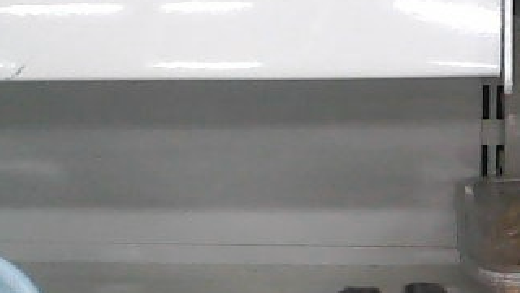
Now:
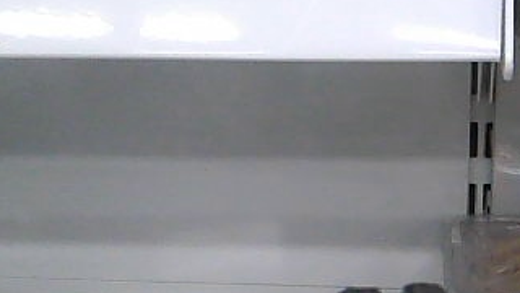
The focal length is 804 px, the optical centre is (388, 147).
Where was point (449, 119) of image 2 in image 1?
[461, 83]
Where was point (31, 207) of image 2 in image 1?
[59, 176]
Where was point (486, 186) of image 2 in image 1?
[499, 147]
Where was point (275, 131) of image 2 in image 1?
[291, 98]
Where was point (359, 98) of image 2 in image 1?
hidden
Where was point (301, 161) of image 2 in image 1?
[317, 127]
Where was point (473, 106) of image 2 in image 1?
hidden
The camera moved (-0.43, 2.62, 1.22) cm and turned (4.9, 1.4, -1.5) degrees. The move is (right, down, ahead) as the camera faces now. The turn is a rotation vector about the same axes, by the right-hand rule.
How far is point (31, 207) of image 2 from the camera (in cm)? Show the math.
Match in image 1: (59, 176)
Lens distortion: small
With the camera's turn undone = (59, 176) rotated by (-4.9, -1.4, 1.5) degrees = (32, 237)
Shift in y = 237 - 207 = 30 px
Pixels from centre = 237 - 147 = 90 px
Depth = (focal length * move down - pixels from centre * move ahead) / shift = (804 * 2.62 - 90 * 1.22) / 30 = (2106.48 - 109.8) / 30 = 1996.68 / 30 = 66.6 cm
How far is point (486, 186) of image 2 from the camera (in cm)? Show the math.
Match in image 1: (499, 147)
Lens distortion: small
With the camera's turn undone = (499, 147) rotated by (-4.9, -1.4, 1.5) degrees = (478, 218)
Shift in y = 218 - 186 = 32 px
Pixels from centre = 218 - 147 = 71 px
Depth = (focal length * move down - pixels from centre * move ahead) / shift = (804 * 2.62 - 71 * 1.22) / 32 = (2106.48 - 86.62) / 32 = 2019.86 / 32 = 63.1 cm
